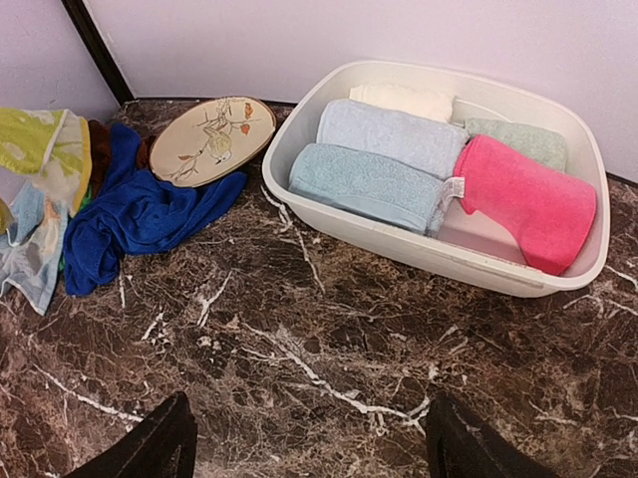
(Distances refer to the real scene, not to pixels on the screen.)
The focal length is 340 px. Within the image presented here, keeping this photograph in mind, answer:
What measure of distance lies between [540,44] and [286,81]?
1.283 feet

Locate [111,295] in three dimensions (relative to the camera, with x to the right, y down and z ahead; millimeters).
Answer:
(-250, 70, 377)

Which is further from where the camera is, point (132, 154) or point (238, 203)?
point (132, 154)

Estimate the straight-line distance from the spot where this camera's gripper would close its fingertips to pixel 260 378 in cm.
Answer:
22.6

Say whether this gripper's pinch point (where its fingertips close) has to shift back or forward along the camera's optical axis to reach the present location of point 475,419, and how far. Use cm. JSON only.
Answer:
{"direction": "back", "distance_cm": 2.2}

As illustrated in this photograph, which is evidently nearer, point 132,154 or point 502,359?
point 502,359

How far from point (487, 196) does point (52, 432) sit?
0.56 meters

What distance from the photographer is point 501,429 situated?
0.777 ft

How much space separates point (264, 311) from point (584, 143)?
1.383ft

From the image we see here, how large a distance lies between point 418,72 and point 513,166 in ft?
0.64

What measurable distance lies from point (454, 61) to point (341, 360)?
0.39 meters

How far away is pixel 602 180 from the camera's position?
0.867ft

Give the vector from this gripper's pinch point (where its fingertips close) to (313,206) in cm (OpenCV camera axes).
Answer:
(0.3, -8.1, 20.5)

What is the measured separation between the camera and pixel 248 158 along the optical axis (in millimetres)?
425

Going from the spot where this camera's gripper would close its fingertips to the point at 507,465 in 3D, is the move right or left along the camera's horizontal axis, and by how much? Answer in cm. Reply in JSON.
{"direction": "right", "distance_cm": 4.1}

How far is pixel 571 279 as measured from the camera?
0.719 feet

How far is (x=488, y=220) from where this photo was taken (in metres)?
0.35

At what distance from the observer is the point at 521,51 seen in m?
0.32

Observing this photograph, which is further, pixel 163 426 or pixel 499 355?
pixel 499 355

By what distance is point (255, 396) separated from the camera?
0.29m

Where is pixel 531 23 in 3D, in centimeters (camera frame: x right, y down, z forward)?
(26.3, -25.6, 28.8)

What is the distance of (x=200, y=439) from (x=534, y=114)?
20.98 inches

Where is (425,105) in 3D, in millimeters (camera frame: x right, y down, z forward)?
(146, -170, 391)

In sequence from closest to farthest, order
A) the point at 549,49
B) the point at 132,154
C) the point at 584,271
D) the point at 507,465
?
the point at 507,465
the point at 584,271
the point at 549,49
the point at 132,154

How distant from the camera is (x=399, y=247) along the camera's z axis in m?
0.29

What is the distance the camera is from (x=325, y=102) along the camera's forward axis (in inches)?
16.16

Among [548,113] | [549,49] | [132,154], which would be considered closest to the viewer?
[549,49]
